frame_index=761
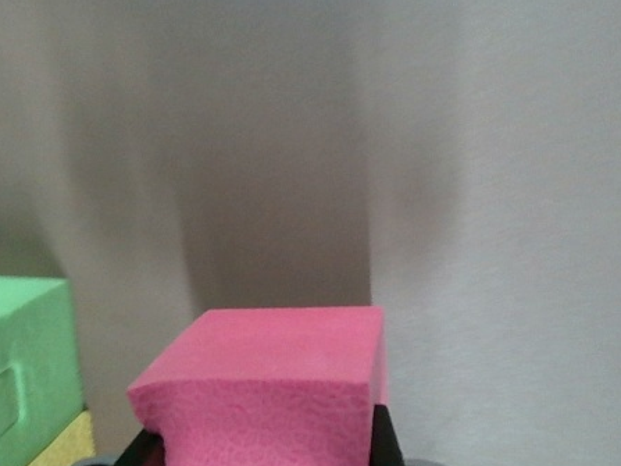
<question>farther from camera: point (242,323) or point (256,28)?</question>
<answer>Point (256,28), it's more distant.</answer>
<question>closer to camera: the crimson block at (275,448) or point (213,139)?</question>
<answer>The crimson block at (275,448).</answer>
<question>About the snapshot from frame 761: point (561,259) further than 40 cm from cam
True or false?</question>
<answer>False.</answer>
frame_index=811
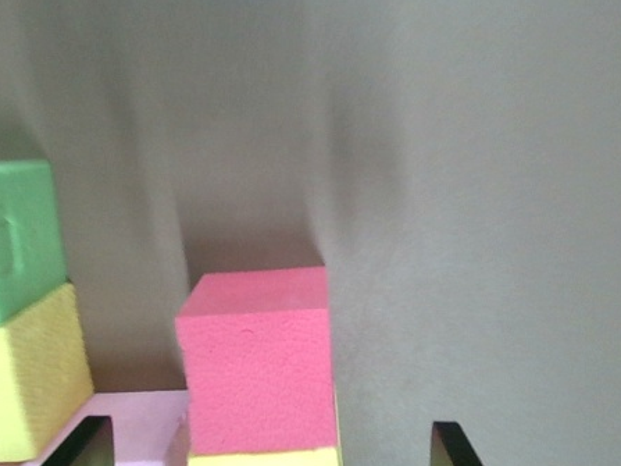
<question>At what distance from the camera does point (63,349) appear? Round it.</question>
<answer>The camera is 25 cm from point (63,349).</answer>
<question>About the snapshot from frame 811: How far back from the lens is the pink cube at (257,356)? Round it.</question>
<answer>19 cm.</answer>
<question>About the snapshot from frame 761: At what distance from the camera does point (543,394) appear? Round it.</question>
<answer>Depth: 21 cm.</answer>
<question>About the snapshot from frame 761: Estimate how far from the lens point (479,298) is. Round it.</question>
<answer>The depth is 20 cm.</answer>
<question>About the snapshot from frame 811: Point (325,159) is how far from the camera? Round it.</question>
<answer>Its depth is about 25 cm.</answer>
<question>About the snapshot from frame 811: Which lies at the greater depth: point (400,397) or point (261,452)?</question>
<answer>Point (400,397).</answer>
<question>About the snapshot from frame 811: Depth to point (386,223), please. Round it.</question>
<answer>The depth is 25 cm.</answer>
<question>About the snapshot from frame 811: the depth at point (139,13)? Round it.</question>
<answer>I'd say 24 cm.</answer>
